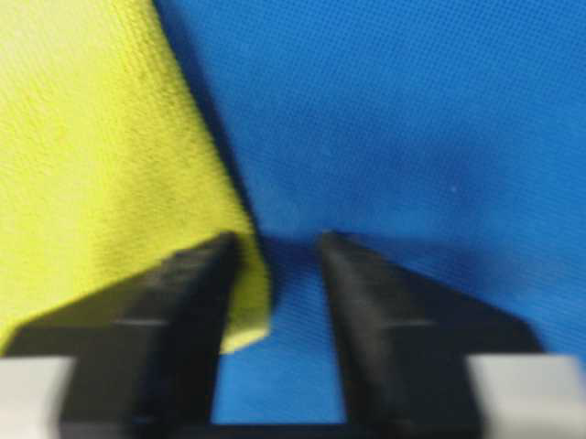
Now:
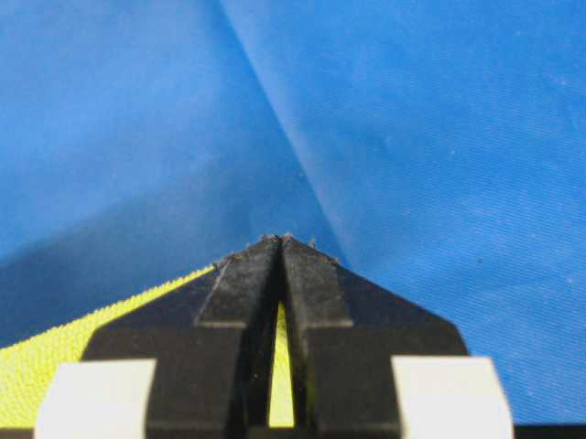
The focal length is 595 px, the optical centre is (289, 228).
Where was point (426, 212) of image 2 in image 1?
out of view
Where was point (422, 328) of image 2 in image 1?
on the gripper
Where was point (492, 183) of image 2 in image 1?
out of view
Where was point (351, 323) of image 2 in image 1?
on the gripper
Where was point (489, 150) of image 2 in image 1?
out of view
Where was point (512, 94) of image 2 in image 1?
out of view
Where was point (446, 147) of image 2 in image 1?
out of view
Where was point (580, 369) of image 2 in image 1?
out of view
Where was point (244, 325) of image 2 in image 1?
on the gripper
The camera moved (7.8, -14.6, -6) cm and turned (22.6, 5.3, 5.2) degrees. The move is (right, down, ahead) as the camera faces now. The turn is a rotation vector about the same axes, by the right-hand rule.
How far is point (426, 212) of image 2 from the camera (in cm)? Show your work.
Same point in image 1: out of view, so can't triangulate
Depth by eye ≈ 25.2 cm
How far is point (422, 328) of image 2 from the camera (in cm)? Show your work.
Same point in image 1: it moves with the camera, so can't triangulate
Depth by eye ≈ 8.5 cm
